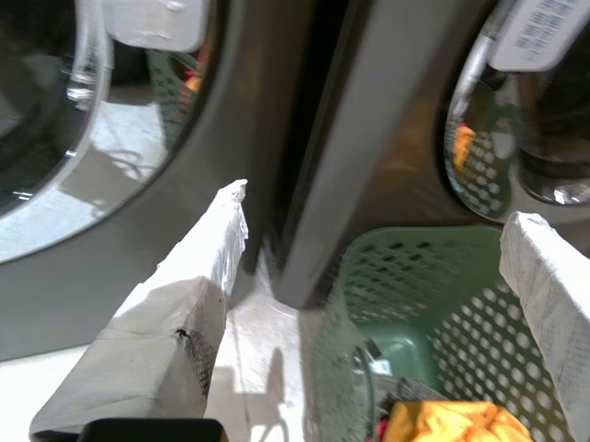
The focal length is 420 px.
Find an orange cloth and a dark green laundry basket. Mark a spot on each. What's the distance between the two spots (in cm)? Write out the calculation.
Orange cloth: at (436, 429), depth ~ 50.2 cm
Dark green laundry basket: at (422, 299), depth ~ 65.1 cm
Difference in the image plane ~ 13.5 cm
Depth difference = 65.1 - 50.2 = 14.9 cm
Straight-line distance = sqrt(difference in the image plane**2 + depth difference**2) = sqrt(13.5**2 + 14.9**2) = 20.1 cm
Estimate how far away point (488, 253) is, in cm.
55.5
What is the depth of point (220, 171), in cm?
35.3
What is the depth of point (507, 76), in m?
0.308
